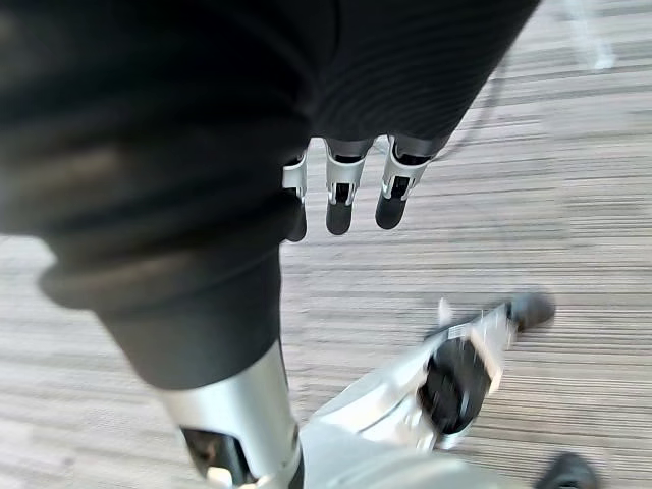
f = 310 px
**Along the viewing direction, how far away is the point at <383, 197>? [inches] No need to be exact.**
7

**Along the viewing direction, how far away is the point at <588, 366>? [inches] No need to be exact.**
20

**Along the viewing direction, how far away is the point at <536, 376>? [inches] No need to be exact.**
20

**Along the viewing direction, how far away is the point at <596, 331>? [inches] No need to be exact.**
20

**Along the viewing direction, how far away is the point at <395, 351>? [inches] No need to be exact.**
22

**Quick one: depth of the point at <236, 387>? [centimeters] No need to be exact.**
6

